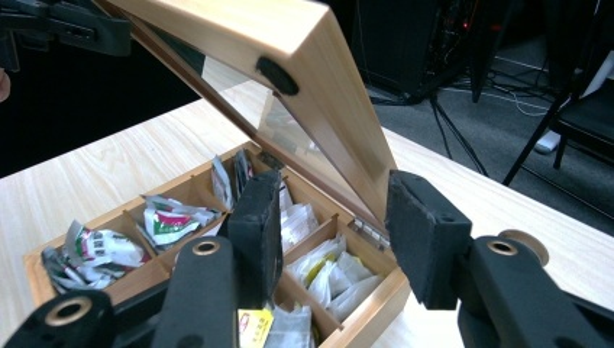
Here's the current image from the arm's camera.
- depth from camera for the spot at (449, 197)
- 394 millimetres
- please estimate depth for the spot at (603, 147)
- 847 millimetres
- Which is the closer of the two, the spot at (404, 79) or the spot at (47, 184)?
- the spot at (47, 184)
- Judge whether the spot at (65, 161) lies more than 300 millimetres away from the camera.
- yep
